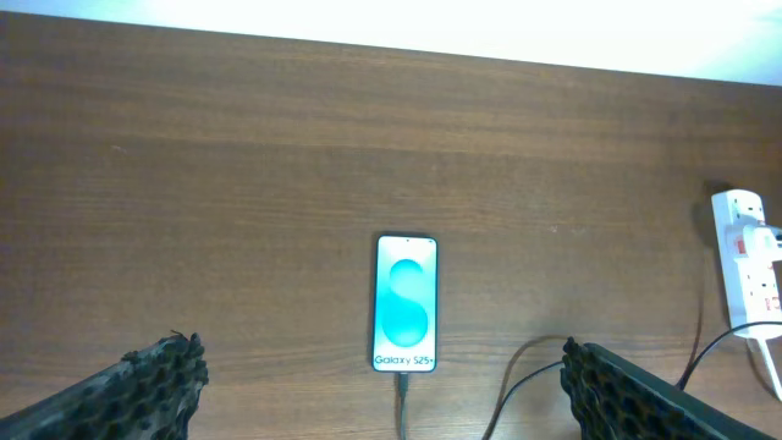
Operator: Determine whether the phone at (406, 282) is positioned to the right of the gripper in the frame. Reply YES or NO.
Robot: YES
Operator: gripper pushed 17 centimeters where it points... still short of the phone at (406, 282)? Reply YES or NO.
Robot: YES
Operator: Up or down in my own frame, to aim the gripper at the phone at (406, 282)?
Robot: down
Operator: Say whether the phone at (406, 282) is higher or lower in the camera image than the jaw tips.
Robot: higher
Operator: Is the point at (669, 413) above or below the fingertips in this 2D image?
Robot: below
